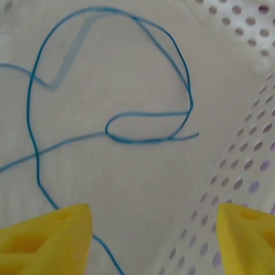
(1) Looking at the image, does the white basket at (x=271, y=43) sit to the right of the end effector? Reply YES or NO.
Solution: YES
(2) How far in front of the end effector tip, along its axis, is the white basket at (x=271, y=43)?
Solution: 0.147 m
